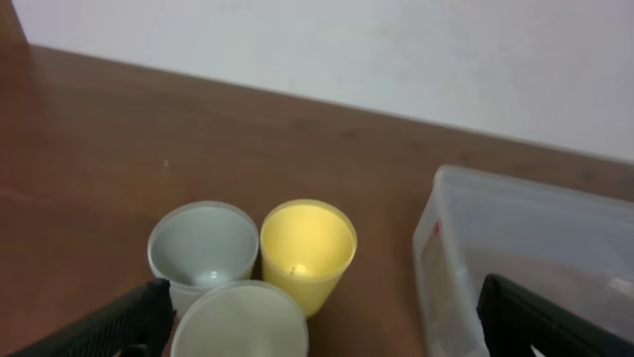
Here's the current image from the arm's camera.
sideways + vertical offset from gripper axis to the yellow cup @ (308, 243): The gripper should go 11 millimeters to the left and 118 millimeters down.
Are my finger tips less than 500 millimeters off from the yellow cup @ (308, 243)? Yes.
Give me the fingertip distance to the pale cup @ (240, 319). Approximately 155 millimeters.
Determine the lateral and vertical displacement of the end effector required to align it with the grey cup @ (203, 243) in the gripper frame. To center the grey cup @ (203, 243) on the tool axis, the gripper moves 103 millimeters to the left and 104 millimeters down.
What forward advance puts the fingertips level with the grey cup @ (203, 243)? 159 millimeters.
